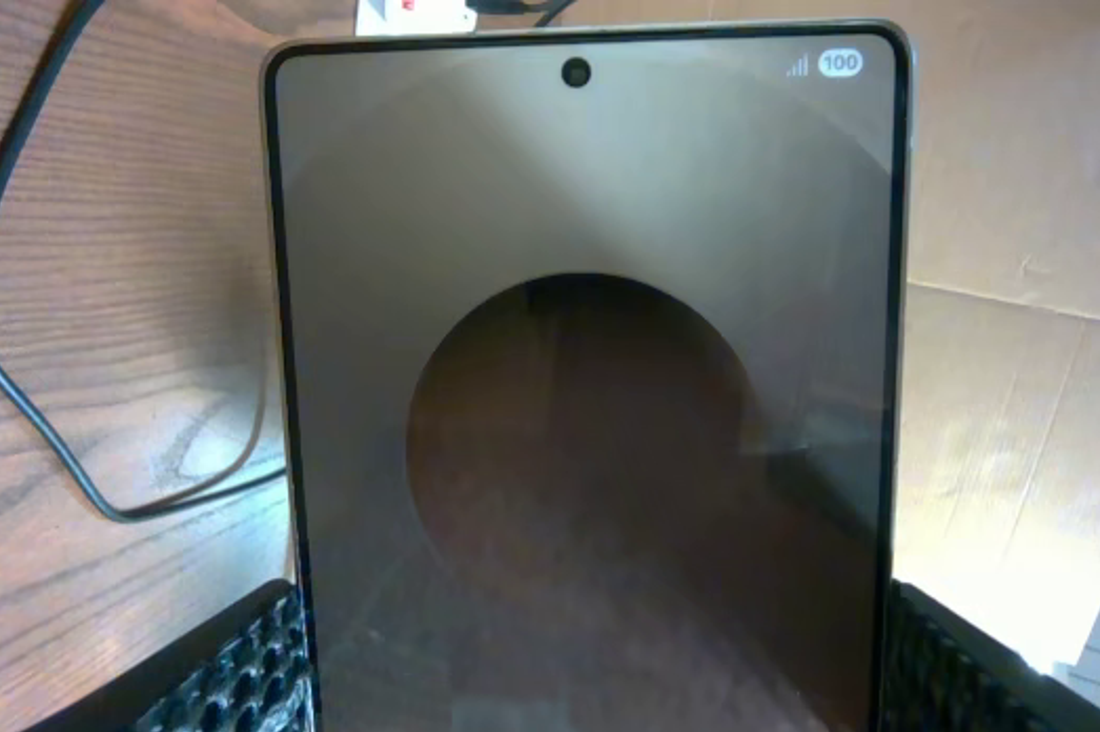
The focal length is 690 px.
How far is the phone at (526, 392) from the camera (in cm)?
8.8
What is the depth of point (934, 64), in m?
0.724
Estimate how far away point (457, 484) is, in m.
0.090
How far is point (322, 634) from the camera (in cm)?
9.3
